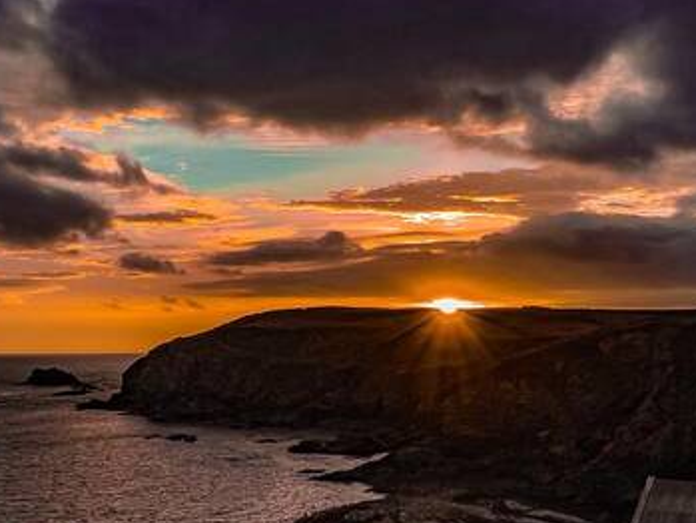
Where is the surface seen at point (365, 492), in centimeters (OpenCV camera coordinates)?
(144, 1799, 7278)

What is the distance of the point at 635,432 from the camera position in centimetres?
7045

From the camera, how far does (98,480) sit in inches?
3238

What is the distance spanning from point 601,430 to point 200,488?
108 feet

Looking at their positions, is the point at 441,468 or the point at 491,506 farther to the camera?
the point at 441,468

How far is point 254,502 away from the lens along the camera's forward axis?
6919 cm

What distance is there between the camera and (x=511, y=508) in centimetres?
2678

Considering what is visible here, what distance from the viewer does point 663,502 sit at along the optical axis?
47.4m

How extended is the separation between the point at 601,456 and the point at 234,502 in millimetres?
27708

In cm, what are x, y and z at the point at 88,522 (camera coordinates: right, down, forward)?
(-1682, 1704, 6280)

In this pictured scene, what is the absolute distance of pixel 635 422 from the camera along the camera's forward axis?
2839 inches

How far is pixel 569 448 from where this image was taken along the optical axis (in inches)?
2921

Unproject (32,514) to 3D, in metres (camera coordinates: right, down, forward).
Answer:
(-21.43, 17.32, 66.23)

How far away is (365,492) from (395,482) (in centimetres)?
361

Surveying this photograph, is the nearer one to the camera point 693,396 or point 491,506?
point 491,506

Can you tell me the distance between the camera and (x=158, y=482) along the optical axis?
3151 inches

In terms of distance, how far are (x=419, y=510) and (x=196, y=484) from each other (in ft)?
188

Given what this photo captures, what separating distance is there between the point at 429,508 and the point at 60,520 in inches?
1799

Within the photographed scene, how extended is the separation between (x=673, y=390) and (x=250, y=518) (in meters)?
36.8

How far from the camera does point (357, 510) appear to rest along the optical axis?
26122mm
